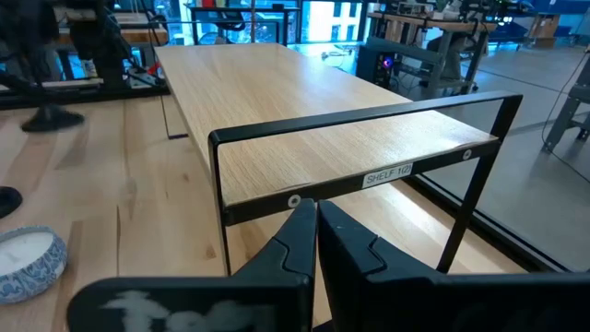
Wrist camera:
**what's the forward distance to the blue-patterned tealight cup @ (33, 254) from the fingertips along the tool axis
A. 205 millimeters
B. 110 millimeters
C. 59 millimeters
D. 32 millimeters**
B. 110 millimeters

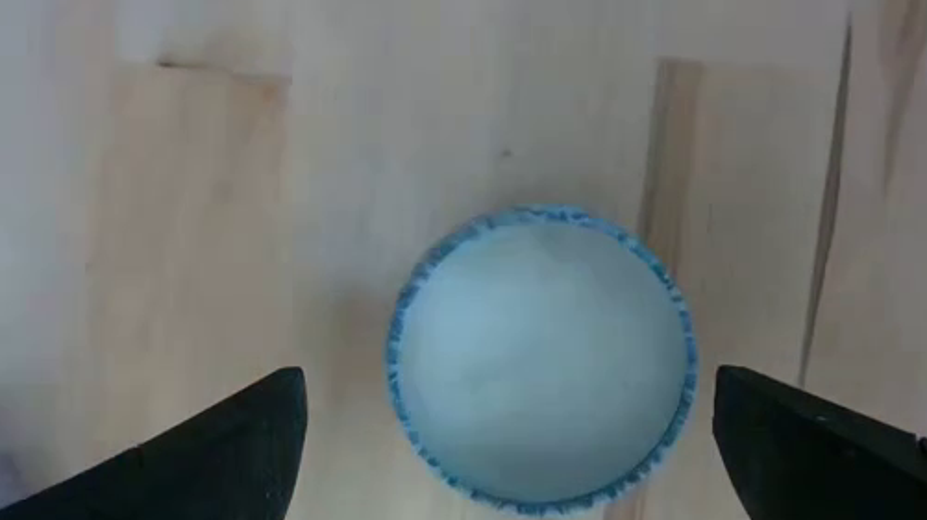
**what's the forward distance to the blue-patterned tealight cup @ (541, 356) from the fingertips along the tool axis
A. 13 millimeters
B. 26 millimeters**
A. 13 millimeters

